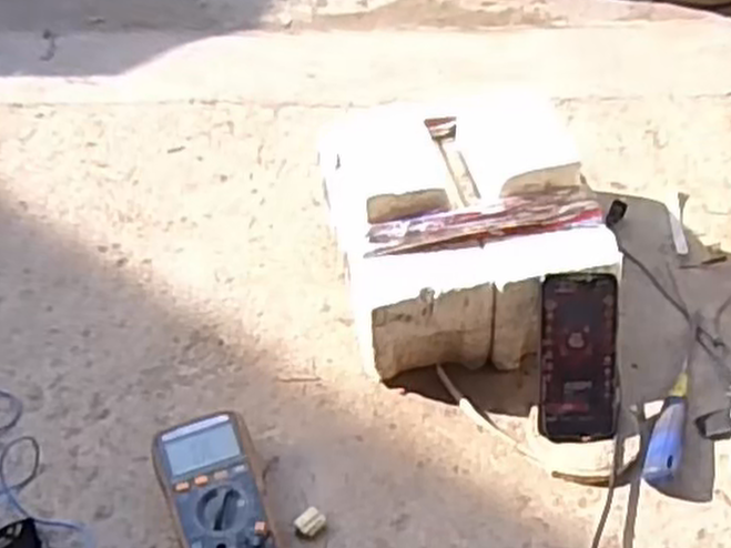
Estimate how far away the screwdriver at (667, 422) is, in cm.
91.4
